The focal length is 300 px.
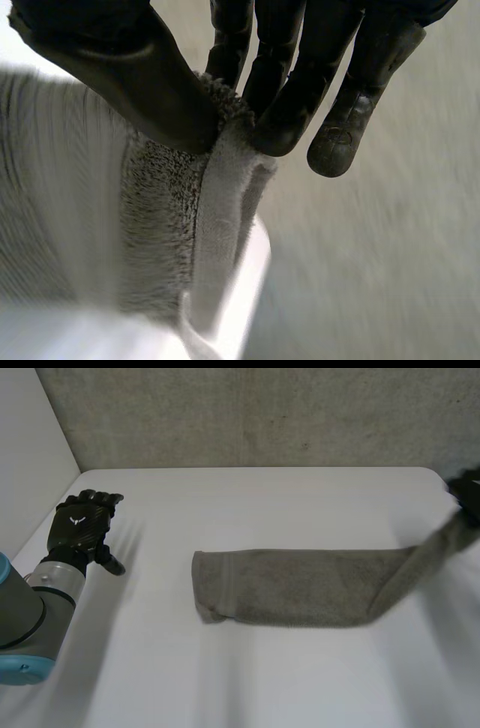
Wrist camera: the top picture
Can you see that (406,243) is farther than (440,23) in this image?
Yes

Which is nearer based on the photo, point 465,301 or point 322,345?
point 465,301

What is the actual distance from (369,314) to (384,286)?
0.08 meters

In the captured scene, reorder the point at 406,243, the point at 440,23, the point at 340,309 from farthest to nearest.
1. the point at 340,309
2. the point at 406,243
3. the point at 440,23

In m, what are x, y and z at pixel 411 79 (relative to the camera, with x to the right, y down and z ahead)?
(0.312, -0.176, 0.523)

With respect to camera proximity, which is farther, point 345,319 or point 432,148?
point 345,319

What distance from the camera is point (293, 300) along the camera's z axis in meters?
0.72

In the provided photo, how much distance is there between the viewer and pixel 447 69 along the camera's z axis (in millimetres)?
506

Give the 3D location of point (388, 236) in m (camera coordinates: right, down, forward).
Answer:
(0.315, 0.122, 0.614)

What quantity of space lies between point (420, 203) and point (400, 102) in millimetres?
201

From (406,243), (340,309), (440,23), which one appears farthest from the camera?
(340,309)

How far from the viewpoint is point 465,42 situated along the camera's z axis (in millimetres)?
489

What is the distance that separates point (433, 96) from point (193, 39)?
468mm

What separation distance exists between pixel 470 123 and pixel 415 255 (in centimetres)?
27.8

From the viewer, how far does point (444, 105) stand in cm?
52.1

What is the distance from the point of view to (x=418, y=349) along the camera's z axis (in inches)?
26.45

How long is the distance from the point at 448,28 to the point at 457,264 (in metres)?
0.45

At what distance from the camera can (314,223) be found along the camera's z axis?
2.127ft

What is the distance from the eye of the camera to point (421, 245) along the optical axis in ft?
1.97

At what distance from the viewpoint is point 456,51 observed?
495 mm

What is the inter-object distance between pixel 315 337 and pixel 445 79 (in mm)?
638

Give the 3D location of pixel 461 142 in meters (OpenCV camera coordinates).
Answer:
(0.407, -0.064, 0.530)

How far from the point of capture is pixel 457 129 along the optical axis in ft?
1.73
